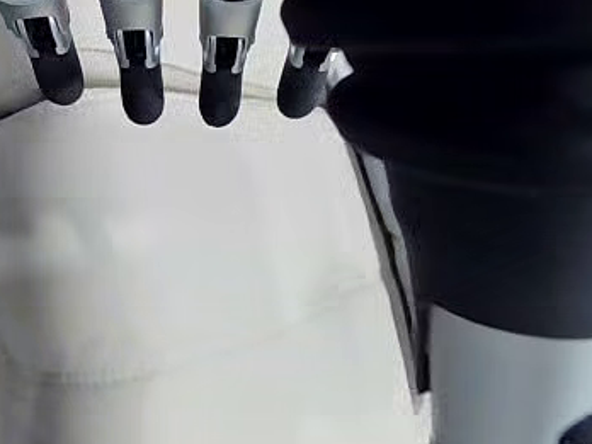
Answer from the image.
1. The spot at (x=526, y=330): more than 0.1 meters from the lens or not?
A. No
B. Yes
A. No
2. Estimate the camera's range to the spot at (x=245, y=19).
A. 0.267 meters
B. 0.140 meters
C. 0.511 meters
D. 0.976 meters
B. 0.140 meters
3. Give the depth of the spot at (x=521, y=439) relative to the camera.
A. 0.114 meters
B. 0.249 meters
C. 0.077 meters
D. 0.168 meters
C. 0.077 meters
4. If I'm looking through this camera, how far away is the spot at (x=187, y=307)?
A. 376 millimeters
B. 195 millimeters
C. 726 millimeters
A. 376 millimeters
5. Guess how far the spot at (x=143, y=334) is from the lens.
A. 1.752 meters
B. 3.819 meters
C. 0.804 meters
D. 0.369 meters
D. 0.369 meters
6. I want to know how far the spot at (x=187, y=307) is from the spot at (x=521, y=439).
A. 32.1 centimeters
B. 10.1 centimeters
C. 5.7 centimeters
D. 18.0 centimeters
A. 32.1 centimeters
